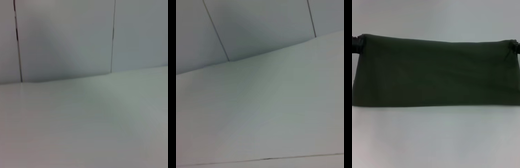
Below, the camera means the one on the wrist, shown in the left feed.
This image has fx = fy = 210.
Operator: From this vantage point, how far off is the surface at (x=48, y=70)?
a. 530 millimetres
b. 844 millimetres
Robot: b
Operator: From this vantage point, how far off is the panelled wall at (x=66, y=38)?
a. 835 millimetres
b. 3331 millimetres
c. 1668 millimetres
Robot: a
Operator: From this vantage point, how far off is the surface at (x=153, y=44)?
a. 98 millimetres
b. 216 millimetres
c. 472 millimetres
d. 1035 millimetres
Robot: d
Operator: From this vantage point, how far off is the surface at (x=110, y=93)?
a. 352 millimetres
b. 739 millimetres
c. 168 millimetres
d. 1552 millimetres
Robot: b
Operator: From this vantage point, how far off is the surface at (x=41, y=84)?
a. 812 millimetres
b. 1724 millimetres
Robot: a
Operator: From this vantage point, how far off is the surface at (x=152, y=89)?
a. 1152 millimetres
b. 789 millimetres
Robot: b
